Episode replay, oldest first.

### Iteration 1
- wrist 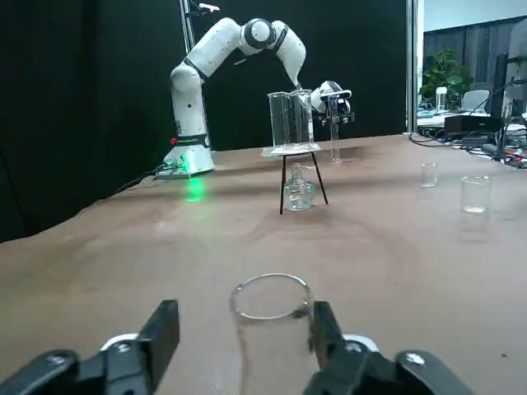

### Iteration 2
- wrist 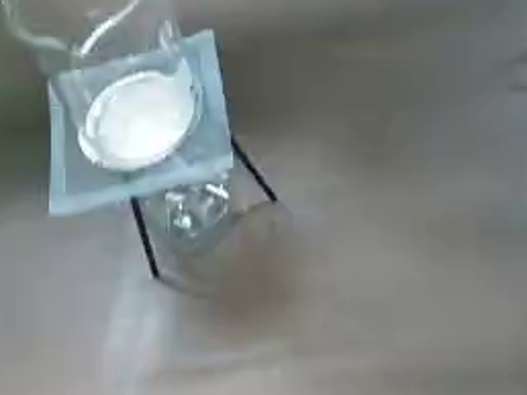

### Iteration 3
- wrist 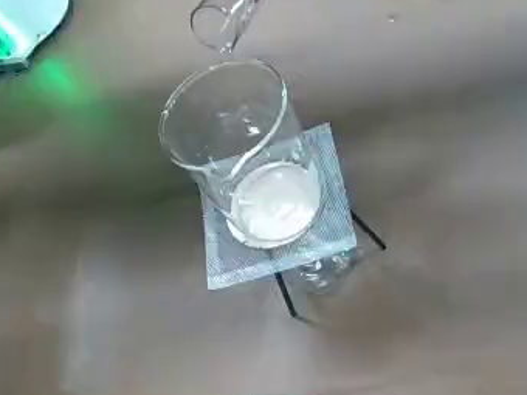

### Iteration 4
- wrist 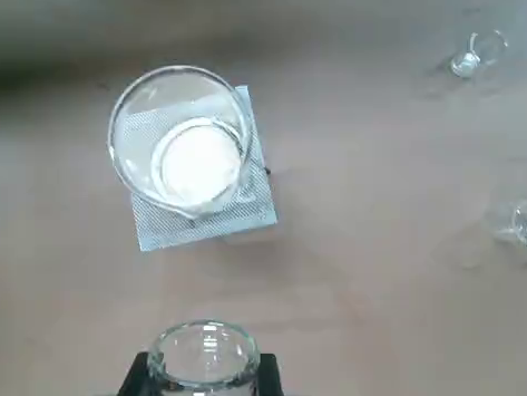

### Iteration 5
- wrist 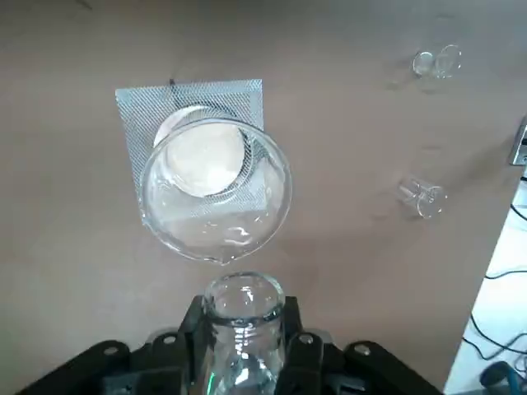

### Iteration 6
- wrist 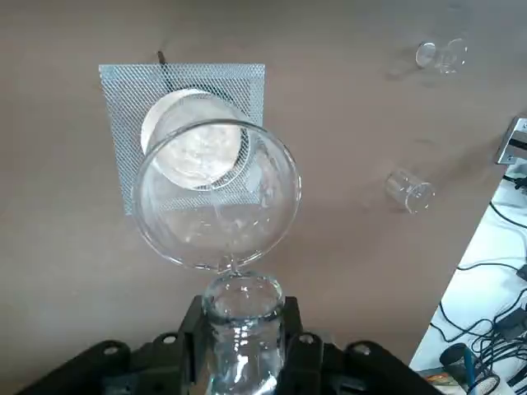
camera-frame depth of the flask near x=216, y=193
0.30 m or so.
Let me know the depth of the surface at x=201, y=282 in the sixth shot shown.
The depth is 0.51 m.
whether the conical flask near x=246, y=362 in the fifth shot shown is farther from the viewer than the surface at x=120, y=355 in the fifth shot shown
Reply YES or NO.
YES
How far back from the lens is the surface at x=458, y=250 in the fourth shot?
About 0.52 m.
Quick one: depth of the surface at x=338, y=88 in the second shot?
Close to 0.69 m.
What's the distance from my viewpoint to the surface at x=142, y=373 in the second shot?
Maybe 0.58 m.
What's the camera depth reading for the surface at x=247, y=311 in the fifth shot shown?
I'd say 0.14 m.
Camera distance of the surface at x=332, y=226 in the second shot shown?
About 0.61 m from the camera.
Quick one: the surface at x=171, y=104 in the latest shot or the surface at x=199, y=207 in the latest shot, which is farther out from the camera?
The surface at x=199, y=207 in the latest shot, it's more distant.
